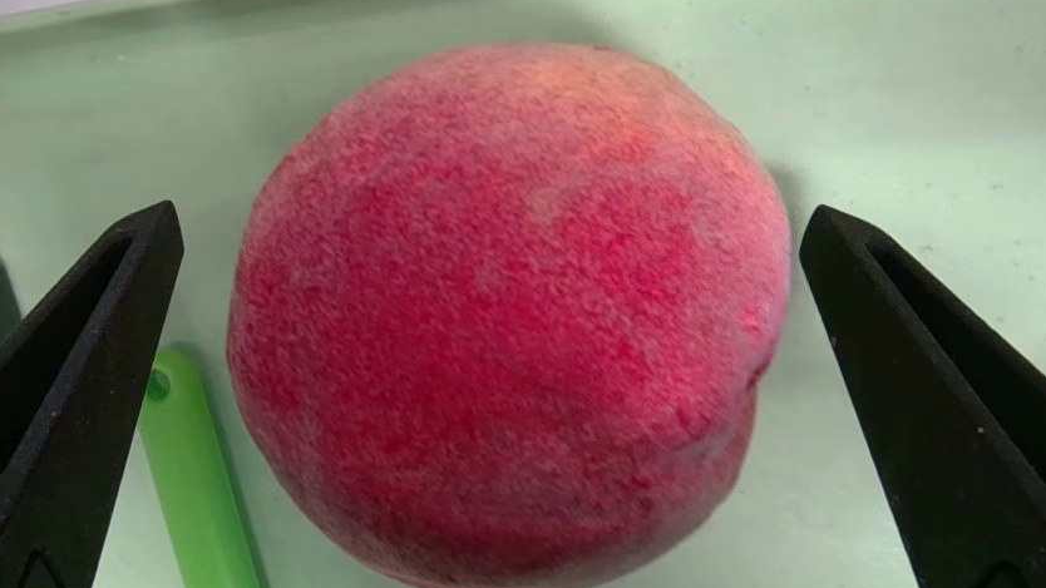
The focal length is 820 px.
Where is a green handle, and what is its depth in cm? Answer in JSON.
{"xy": [202, 512], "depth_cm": 15.2}
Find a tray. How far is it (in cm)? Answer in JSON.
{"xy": [932, 14], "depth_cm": 12.5}
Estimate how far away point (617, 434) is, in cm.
7.1
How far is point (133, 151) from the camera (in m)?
0.155
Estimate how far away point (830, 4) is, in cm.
12.7
